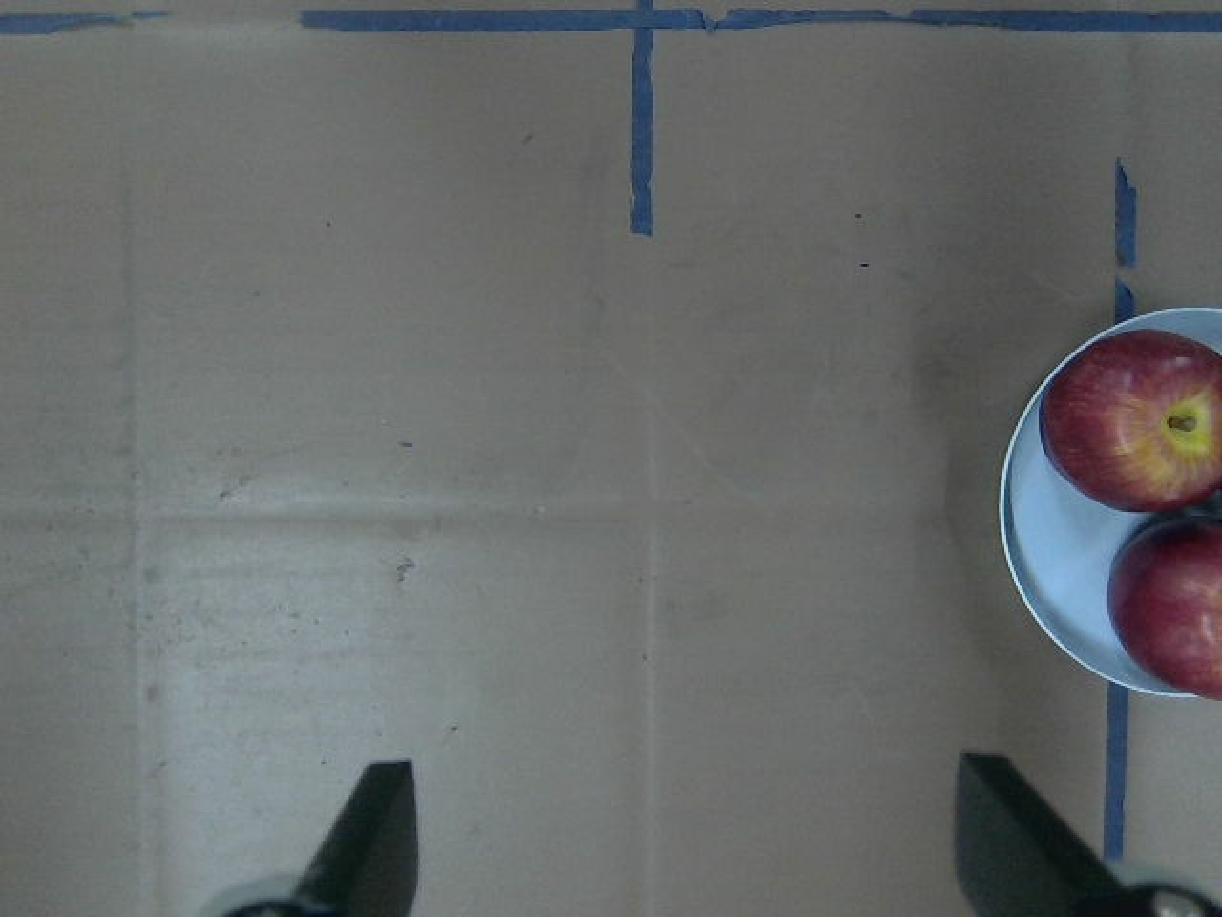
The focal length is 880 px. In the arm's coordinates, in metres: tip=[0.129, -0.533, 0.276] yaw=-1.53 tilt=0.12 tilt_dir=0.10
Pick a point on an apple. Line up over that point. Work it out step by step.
Apple: pixel (1131, 411)
Going straight down, the gripper lands at: (647, 595)
Error right in the image ≈ 0.197 m
Error up in the image ≈ 0.080 m
Image right, in the arm's axes = (cos(yaw), sin(yaw)) = (cos(-1.53), sin(-1.53)) = (0.041, -0.999)
Image up, in the arm's axes = (-sin(yaw), cos(yaw)) = (0.999, 0.041)
Move = error right × image right + error up × image up = 0.197 × (0.041, -0.999) + 0.080 × (0.999, 0.041) = (0.088, -0.194) m
Target = tip + move = (0.129, -0.533) + (0.088, -0.194) = (0.217, -0.727) m
Length of the move = √(0.088² + (-0.194)²) = 0.213 m
Lined up before the move (within 0.02 m)? 0.213 ≥ 0.02, so no
